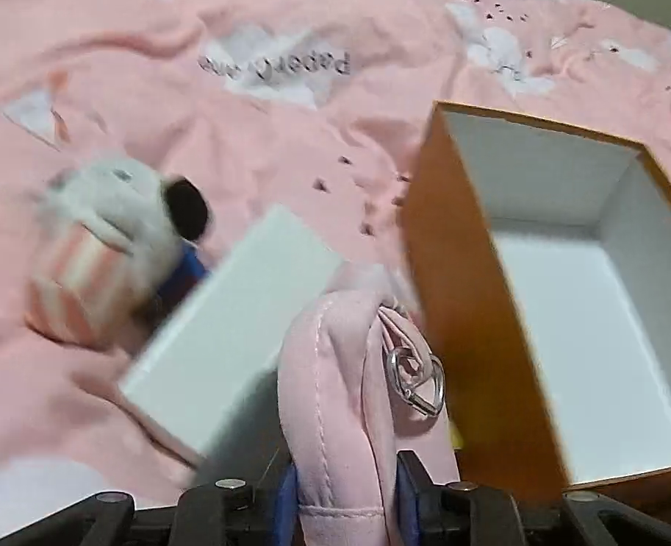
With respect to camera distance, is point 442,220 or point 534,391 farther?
point 442,220

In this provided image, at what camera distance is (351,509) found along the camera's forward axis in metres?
0.124

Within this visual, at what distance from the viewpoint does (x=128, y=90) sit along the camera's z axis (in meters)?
0.446

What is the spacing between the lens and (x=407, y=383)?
0.559 feet

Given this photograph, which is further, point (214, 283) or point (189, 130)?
point (189, 130)

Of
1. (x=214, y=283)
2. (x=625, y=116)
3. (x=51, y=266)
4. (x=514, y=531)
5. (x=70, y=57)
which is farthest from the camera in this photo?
(x=625, y=116)

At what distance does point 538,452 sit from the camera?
0.780 feet

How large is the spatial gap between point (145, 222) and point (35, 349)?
8.6 centimetres

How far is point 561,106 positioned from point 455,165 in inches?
17.31

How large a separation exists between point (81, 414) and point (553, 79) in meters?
0.808

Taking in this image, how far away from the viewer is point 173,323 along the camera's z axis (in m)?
0.281

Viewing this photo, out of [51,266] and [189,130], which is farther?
[189,130]

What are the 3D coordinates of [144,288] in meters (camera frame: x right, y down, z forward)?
(-0.101, 0.007, 0.279)

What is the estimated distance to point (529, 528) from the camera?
3.42 inches

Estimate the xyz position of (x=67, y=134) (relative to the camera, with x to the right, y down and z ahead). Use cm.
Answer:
(-20.5, -11.1, 38.1)

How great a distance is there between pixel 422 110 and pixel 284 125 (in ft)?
0.476

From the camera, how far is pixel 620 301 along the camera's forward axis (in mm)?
463

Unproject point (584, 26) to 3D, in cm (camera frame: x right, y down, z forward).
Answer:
(55.3, -57.4, 107.2)

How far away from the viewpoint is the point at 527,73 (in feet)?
2.472

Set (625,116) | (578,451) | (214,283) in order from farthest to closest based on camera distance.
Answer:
(625,116) → (578,451) → (214,283)

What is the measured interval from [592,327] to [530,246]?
3.77 inches

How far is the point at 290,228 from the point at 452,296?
11.2 cm

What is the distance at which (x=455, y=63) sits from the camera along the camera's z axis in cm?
61.8
